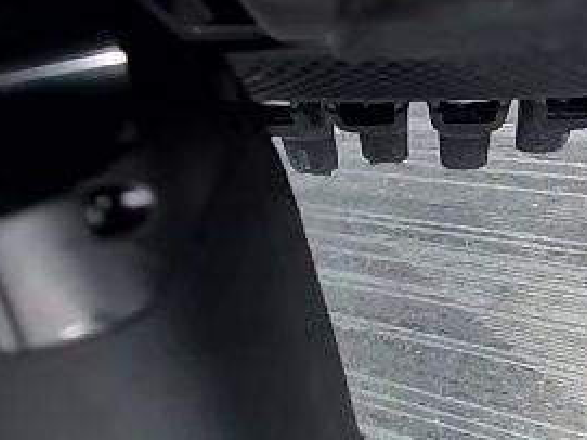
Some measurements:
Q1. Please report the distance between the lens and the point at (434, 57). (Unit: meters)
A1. Approximately 0.070 m

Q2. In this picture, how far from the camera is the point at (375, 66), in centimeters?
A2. Approximately 7.4 cm

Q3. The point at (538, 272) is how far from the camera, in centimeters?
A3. Approximately 60.8 cm

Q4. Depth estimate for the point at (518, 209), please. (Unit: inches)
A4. Approximately 24.6 in

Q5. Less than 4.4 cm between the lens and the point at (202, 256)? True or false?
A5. False

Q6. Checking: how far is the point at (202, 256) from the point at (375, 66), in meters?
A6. Approximately 0.030 m

